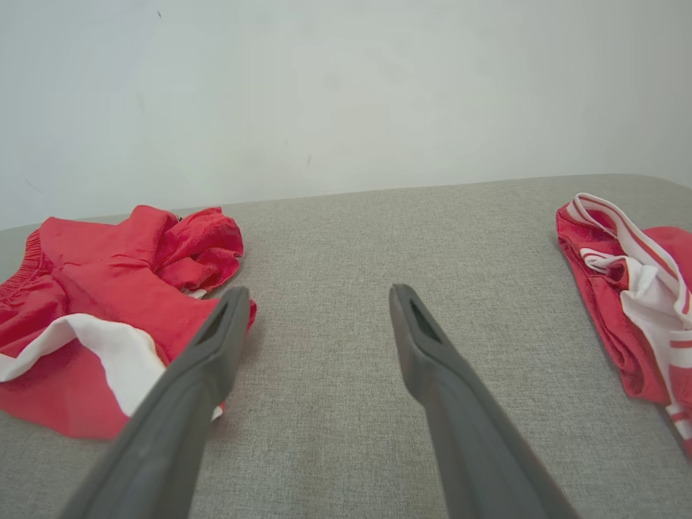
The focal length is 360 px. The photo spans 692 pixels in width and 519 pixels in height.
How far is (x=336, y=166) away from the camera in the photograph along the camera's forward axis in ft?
2.023

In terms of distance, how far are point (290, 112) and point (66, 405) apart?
0.502 meters

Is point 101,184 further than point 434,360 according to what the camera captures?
Yes

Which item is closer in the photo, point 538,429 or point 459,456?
point 459,456

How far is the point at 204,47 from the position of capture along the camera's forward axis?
53.9cm

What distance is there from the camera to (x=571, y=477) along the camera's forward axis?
0.524 ft

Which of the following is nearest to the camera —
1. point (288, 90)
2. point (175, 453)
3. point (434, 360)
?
point (175, 453)

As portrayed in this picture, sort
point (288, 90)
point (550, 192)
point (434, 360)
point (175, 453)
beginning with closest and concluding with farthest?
point (175, 453)
point (434, 360)
point (550, 192)
point (288, 90)

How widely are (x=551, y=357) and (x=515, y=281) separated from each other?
0.071 meters

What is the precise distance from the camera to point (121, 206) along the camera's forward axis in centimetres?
67.9

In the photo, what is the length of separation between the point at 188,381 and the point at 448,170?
1.960 feet

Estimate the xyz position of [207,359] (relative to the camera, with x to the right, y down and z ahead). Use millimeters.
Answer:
(-32, 23, 79)

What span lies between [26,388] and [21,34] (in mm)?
627

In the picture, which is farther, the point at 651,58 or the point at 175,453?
the point at 651,58

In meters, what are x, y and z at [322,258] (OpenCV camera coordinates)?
(-0.021, -0.001, 0.315)

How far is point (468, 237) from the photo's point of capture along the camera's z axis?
324 millimetres

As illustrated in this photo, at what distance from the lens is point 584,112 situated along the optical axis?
0.549 m

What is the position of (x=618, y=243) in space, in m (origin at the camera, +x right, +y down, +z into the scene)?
(0.197, -0.012, 0.261)

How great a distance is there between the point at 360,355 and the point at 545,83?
1.709 ft

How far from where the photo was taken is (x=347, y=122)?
58.0 centimetres

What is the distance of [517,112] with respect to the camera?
0.556m

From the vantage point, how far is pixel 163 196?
0.664 m

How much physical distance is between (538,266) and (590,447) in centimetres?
14.4
